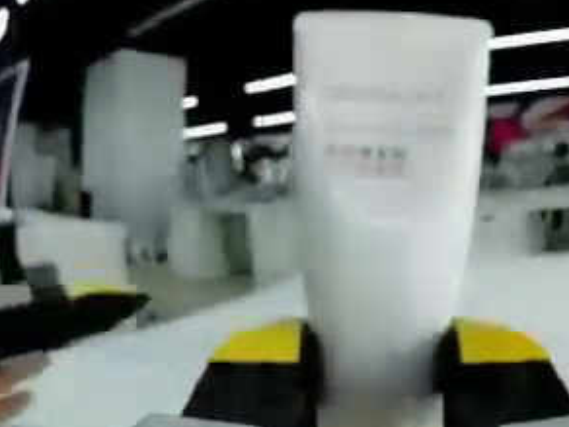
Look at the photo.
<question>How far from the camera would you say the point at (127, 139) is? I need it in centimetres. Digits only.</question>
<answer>440.5</answer>
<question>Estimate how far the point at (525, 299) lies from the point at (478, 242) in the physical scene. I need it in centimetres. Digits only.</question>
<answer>159.9</answer>
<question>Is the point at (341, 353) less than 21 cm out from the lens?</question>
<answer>Yes.</answer>
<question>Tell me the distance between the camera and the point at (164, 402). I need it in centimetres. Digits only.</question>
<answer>40.5</answer>
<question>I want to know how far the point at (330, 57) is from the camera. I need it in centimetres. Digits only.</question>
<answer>8.9</answer>
